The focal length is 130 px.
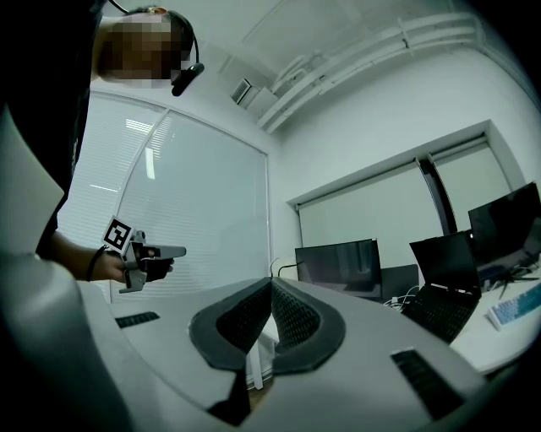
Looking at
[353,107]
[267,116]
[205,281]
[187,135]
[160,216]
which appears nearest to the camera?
[160,216]

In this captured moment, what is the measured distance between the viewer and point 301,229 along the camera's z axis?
62.71 inches

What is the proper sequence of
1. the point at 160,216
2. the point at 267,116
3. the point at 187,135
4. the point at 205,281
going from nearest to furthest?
the point at 160,216 → the point at 205,281 → the point at 187,135 → the point at 267,116

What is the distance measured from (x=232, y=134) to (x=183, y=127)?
505mm

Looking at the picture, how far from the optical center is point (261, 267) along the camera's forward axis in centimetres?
109.1

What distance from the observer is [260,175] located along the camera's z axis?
1398 millimetres

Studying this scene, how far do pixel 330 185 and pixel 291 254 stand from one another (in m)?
0.833

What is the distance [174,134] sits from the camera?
32.27 inches

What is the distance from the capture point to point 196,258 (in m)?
0.761

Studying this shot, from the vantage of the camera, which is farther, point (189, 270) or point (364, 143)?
point (364, 143)

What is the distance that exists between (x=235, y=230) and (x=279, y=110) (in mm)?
1633

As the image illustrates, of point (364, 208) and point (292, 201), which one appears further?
point (292, 201)

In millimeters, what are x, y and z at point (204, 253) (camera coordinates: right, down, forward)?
(-464, 273, 809)

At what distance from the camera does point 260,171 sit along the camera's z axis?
141.6cm

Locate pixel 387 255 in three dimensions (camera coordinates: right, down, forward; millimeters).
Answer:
(907, 320, 768)

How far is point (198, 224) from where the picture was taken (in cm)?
83.0

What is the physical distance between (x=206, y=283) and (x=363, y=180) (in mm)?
1545

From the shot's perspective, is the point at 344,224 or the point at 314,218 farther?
the point at 314,218

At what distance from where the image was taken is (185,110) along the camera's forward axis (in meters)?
0.879

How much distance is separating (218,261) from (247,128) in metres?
1.551

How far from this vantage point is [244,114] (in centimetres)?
147.2

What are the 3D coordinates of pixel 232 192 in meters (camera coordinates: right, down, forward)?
(-0.350, -0.192, 1.090)

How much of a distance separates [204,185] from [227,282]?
0.769m
